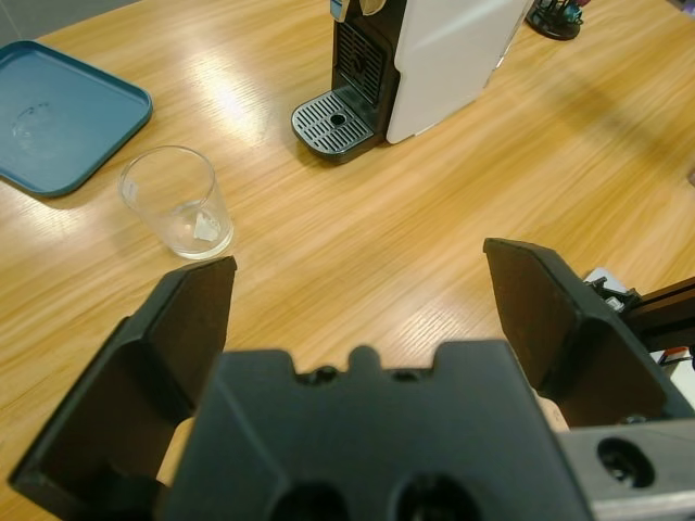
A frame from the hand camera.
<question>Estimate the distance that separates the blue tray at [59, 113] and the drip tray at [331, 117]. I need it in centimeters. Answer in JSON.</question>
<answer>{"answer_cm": 32}</answer>
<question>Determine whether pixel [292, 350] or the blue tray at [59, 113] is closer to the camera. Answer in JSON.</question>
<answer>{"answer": "pixel [292, 350]"}</answer>
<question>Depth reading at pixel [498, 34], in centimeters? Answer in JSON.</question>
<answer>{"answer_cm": 36}</answer>
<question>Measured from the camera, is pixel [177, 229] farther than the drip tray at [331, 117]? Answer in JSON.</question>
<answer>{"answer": false}</answer>
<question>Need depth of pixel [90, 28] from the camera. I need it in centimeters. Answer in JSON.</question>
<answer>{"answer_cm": 42}</answer>
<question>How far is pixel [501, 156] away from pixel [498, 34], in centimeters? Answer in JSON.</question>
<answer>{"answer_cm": 14}</answer>
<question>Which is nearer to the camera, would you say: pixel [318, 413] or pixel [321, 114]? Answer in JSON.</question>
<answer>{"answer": "pixel [318, 413]"}</answer>
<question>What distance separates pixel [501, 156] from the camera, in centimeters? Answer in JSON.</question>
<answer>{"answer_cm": 43}</answer>
